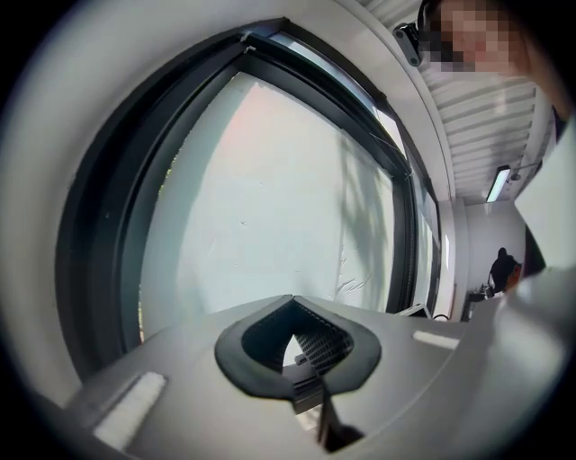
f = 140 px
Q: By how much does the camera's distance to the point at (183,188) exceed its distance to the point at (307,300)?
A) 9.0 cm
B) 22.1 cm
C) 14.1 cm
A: A
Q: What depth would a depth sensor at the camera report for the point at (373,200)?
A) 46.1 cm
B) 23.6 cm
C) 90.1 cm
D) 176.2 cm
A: A
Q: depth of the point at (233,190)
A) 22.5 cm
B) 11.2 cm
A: A
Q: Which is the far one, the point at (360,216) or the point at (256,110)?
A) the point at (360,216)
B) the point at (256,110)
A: A
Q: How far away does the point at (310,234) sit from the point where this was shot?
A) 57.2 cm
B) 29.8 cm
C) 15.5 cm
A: B
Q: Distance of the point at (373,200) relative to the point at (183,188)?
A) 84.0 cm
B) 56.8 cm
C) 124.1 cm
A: B
